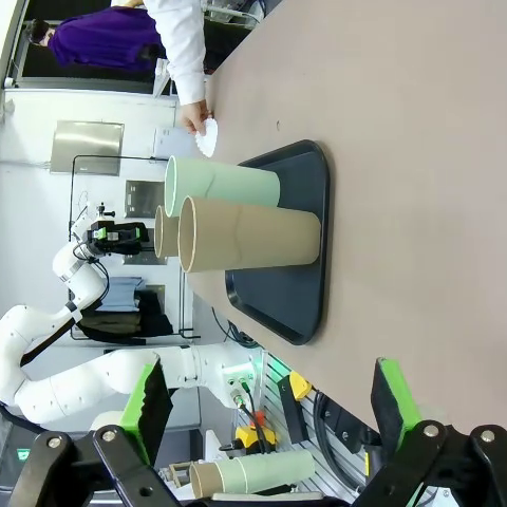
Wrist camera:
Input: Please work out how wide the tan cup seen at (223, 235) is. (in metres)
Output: 0.069 metres
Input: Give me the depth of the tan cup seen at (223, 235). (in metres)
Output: 0.391 metres
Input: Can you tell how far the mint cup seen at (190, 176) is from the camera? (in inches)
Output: 19.2 inches
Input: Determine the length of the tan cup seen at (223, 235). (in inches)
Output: 6.6 inches
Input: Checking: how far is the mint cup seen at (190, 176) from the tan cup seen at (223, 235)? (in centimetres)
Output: 13.9 centimetres
